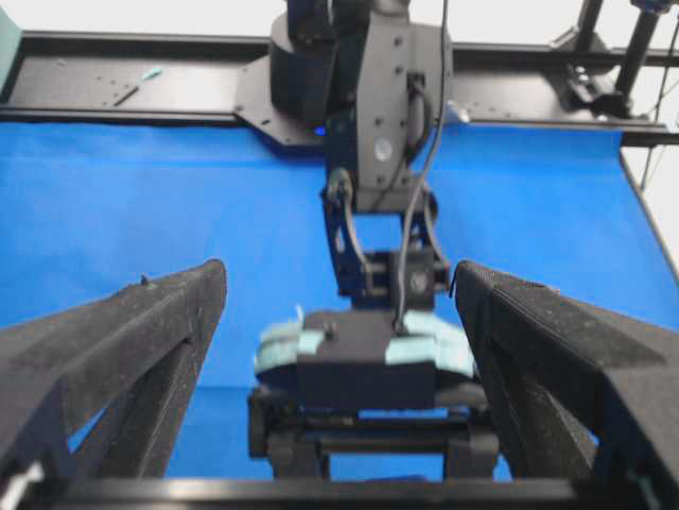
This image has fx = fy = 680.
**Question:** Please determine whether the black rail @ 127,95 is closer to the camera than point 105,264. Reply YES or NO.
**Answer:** NO

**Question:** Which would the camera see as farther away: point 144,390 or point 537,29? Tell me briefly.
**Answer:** Farther: point 537,29

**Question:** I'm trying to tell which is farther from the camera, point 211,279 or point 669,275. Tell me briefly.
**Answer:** Point 669,275 sits farther back.

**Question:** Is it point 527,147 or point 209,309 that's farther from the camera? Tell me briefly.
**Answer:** Point 527,147 is the more distant one.

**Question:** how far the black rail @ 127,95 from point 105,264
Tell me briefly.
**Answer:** My estimate is 262 mm.

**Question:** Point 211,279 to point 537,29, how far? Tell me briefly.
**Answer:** That's roughly 860 mm.

